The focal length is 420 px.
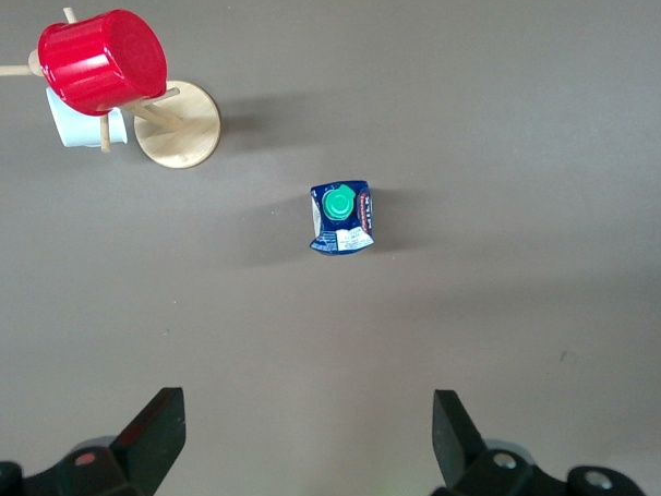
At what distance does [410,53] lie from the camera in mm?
608

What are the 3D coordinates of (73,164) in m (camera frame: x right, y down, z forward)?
(-0.386, -0.126, 0.637)

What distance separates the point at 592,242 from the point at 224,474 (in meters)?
0.695

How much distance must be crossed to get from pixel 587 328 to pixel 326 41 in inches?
23.09

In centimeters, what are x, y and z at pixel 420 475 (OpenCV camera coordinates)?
(14.8, 37.6, 68.5)

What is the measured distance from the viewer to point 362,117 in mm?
620

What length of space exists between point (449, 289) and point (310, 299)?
8.47 inches

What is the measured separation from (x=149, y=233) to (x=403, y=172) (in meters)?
0.394

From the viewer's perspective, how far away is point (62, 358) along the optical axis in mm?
675

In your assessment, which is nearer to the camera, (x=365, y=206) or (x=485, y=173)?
(x=365, y=206)

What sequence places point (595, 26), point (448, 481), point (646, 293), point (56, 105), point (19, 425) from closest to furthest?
point (448, 481), point (56, 105), point (595, 26), point (646, 293), point (19, 425)

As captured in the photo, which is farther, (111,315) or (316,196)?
(111,315)

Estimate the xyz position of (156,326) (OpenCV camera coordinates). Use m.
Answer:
(-0.274, 0.124, 0.665)

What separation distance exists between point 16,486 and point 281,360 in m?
0.581

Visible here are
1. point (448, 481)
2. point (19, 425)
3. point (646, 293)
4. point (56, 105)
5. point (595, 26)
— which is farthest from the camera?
point (19, 425)

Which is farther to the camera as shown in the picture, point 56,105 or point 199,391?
point 199,391

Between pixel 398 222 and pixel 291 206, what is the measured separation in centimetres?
16.2

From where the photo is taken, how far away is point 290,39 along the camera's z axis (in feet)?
1.998

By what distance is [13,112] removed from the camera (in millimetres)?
630

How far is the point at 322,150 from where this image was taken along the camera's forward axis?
2.057 feet

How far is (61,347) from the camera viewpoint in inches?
26.50

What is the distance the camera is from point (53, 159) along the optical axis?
0.637 meters

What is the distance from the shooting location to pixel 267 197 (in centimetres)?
63.7
